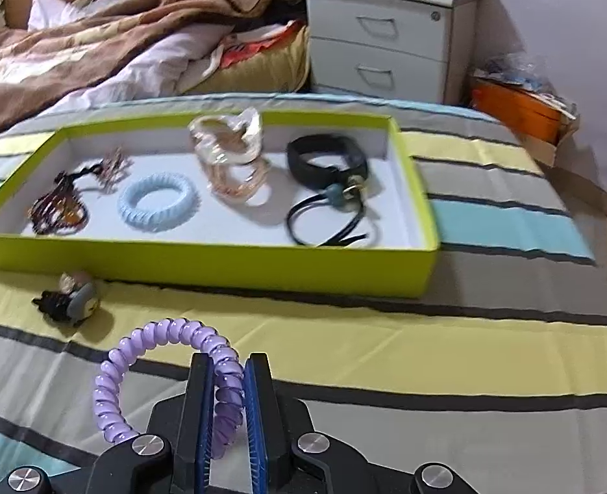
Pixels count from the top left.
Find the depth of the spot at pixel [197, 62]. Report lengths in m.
0.836 m.
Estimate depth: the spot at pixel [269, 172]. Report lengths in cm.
28.3 cm.
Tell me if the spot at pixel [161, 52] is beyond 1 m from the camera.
No.
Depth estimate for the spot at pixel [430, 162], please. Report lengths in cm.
30.6 cm.
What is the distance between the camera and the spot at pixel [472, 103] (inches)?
41.7 in.
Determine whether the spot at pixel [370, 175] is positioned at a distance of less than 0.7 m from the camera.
Yes.
